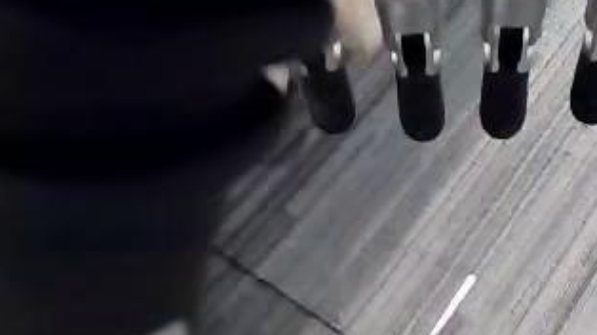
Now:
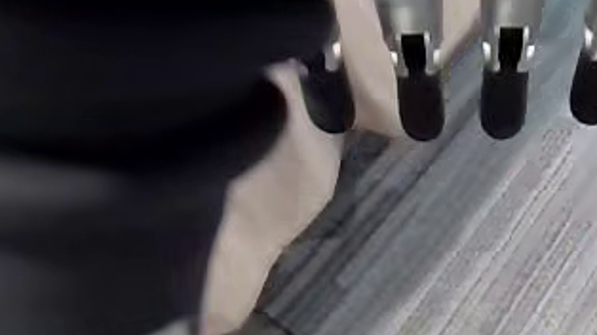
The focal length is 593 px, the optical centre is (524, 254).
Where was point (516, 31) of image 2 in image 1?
on the gripper
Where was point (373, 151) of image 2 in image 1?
hidden
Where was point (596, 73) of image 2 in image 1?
on the gripper
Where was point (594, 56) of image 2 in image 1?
on the gripper
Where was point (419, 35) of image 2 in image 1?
on the gripper
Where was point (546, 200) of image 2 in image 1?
hidden
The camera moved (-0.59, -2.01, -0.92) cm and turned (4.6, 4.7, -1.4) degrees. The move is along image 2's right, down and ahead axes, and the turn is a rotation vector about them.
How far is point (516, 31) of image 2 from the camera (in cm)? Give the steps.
Same point in image 1: it moves with the camera, so can't triangulate
Depth by eye: about 16.4 cm
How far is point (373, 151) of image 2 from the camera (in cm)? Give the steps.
Same point in image 1: hidden, so can't triangulate
Depth by eye: about 73.0 cm
